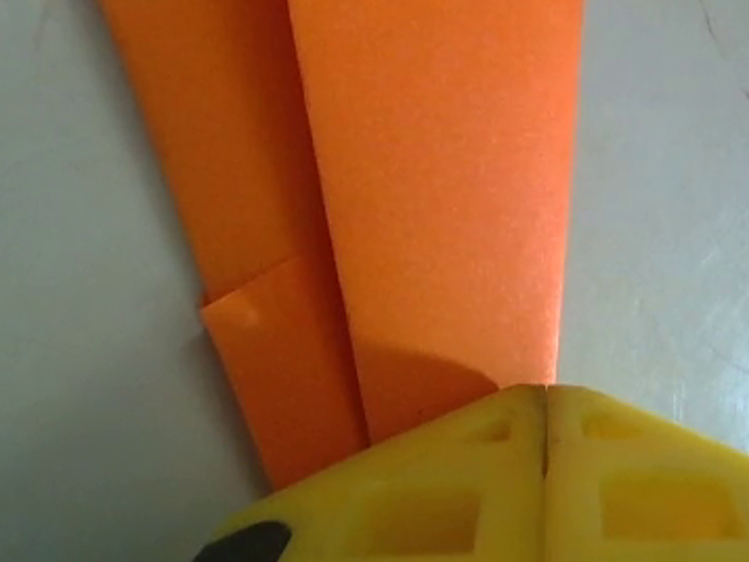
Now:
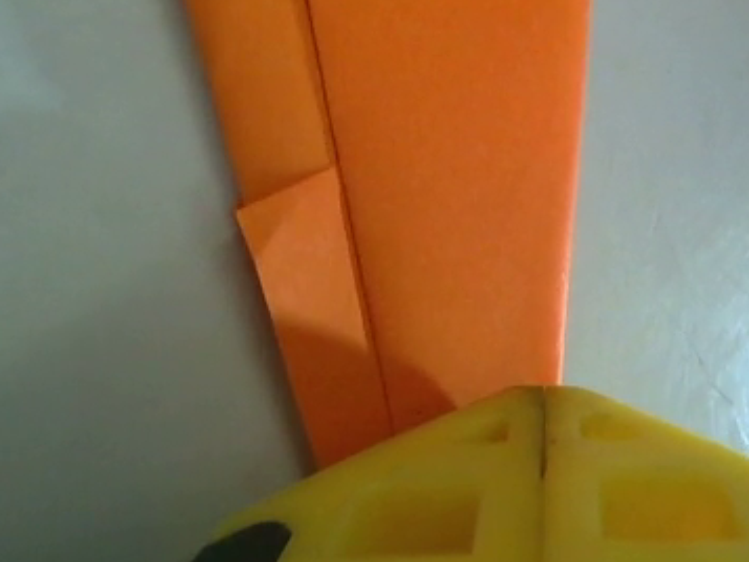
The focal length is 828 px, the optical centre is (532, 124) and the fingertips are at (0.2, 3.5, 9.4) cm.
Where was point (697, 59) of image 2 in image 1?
[673, 134]
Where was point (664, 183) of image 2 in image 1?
[645, 264]
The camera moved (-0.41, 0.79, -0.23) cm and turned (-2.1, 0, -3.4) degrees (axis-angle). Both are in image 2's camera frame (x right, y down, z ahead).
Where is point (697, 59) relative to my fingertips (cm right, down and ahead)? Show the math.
In image 1: (673, 134)
Lens distortion: small
Without the rotation = (673, 134) rotated by (2.1, 0, 3.4) degrees = (673, 112)
Parallax in y = 112 - 59 = 53 px
Pixels from centre = 112 - 124 = -12 px
Depth = (focal length · move down - pixels from centre · move ahead) / parallax = (828 · 0.79 - (-12) · (-0.23)) / 53 = (654.12 - 2.76) / 53 = 651.36 / 53 = 12.3 cm
Right of the camera = (x - centre x) · depth / focal length = (697 - 532) · 12.3 / 828 = 2.5 cm
Down from the camera = (y - centre y) · depth / focal length = (59 - 124) · 12.3 / 828 = -1.0 cm
Offset = (right, down, depth) - fingertips = (2.5, -1.0, 12.3) - (0.2, 3.5, 9.4) = (2.3, -4.5, 2.9) cm
Between the fingers? no
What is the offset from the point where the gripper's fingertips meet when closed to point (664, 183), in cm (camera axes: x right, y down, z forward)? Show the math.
In image 1: (645, 264)
Lens distortion: small
Without the rotation = (645, 264) rotated by (2.1, 0, 3.4) degrees = (637, 239)
Parallax in y = 239 - 183 = 56 px
Pixels from centre = 239 - 124 = 115 px
Depth = (focal length · move down - pixels from centre · move ahead) / parallax = (828 · 0.79 - 115 · (-0.23)) / 56 = (654.12 - (-26.45)) / 56 = 680.57 / 56 = 12.2 cm
Right of the camera = (x - centre x) · depth / focal length = (664 - 532) · 12.2 / 828 = 1.9 cm
Down from the camera = (y - centre y) · depth / focal length = (183 - 124) · 12.2 / 828 = 0.9 cm
Offset = (right, down, depth) - fingertips = (1.9, 0.9, 12.2) - (0.2, 3.5, 9.4) = (1.7, -2.6, 2.8) cm
Between the fingers? no
